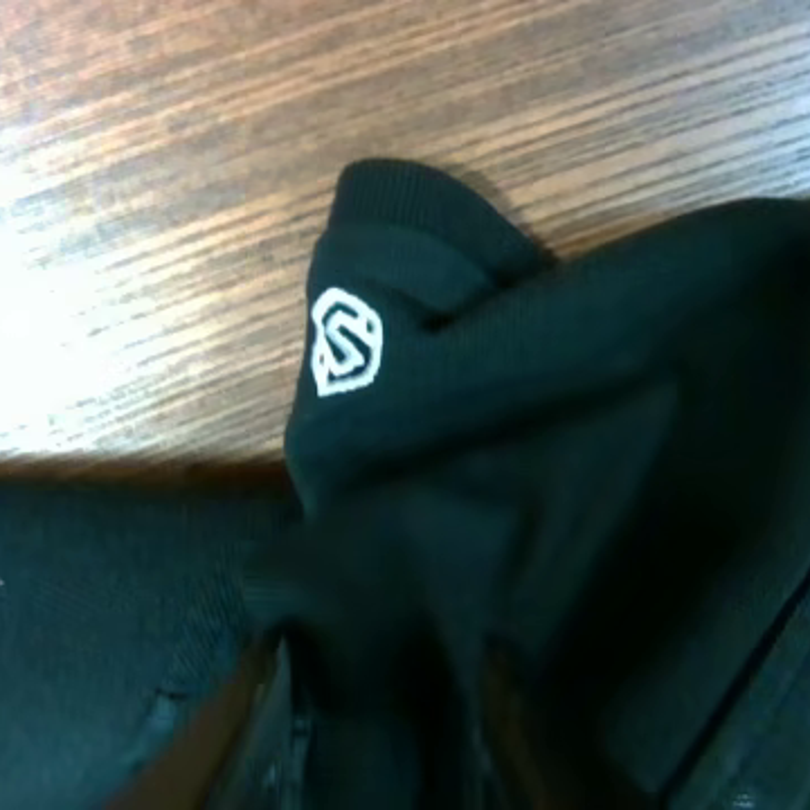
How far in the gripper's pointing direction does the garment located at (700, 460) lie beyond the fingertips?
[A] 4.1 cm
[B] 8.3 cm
A
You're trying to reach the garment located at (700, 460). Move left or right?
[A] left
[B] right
B
